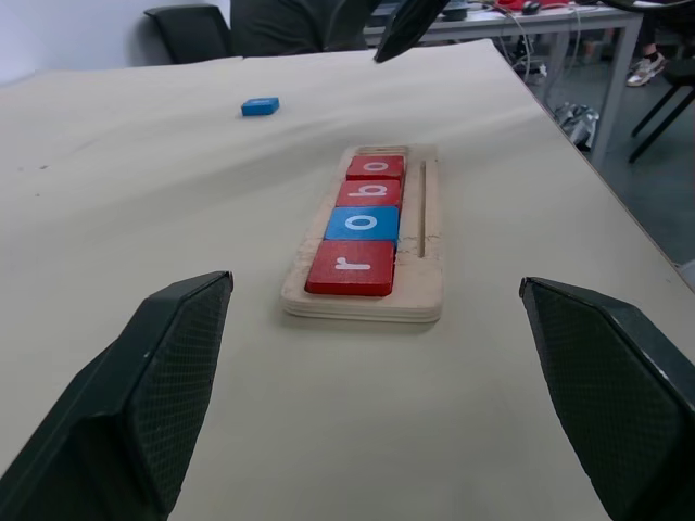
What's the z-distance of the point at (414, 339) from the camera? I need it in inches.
The depth is 5.4in.
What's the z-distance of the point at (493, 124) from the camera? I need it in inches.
The depth is 11.9in.
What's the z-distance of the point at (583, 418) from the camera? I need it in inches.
The depth is 3.0in.
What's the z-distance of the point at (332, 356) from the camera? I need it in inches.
The depth is 5.3in.
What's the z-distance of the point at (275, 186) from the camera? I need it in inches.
The depth is 9.8in.
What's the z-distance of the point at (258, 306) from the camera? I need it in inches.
The depth is 6.3in.
